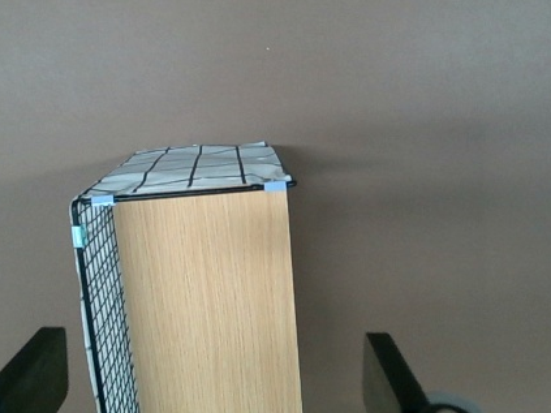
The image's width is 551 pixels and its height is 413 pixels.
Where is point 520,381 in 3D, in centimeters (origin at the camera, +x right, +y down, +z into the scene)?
(29.4, 20.9, 64.0)

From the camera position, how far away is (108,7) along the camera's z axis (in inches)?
19.91

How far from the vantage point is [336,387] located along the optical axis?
2.031ft

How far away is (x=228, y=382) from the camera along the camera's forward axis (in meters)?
0.421

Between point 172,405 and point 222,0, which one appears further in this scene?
point 222,0

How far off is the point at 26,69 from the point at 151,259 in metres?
0.277

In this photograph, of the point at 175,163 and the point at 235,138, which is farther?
the point at 235,138

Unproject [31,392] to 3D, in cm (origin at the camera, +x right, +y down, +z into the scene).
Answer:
(-6.1, 4.6, 12.5)

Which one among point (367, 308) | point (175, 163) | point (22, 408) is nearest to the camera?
point (22, 408)

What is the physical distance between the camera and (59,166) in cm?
53.6

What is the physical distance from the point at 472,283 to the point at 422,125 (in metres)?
0.195

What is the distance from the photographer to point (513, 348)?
0.629 meters

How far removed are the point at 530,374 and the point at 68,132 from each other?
0.610 m

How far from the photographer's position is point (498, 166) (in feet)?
1.889

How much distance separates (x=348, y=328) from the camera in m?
0.606

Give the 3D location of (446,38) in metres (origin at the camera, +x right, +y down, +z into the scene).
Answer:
(0.182, -0.181, 0.540)

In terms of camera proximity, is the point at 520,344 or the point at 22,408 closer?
the point at 22,408

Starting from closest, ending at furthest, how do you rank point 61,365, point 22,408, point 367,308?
1. point 22,408
2. point 61,365
3. point 367,308

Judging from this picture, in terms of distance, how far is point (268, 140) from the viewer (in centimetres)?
55.4

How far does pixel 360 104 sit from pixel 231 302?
266 mm

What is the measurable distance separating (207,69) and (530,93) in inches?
13.98

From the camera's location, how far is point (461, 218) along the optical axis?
1.923 ft

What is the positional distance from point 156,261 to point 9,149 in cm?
26.0
